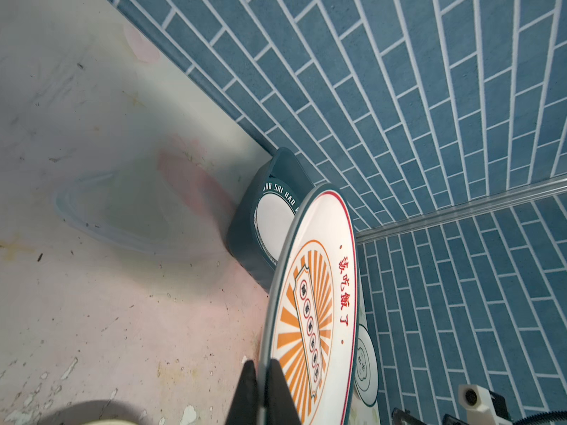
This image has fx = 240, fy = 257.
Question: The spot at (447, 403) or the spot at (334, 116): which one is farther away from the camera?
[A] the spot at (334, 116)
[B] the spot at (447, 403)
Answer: B

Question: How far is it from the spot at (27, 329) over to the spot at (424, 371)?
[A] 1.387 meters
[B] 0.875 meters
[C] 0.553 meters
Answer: B

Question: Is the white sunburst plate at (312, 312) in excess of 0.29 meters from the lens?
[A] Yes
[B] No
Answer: B

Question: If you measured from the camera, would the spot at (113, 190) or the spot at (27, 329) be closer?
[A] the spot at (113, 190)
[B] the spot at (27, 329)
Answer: B

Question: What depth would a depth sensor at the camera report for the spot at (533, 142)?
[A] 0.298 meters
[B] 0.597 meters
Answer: B

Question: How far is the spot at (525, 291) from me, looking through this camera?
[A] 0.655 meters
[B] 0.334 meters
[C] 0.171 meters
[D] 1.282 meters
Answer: A

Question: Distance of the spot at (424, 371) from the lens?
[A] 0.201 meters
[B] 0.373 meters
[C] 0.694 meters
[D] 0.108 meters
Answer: C

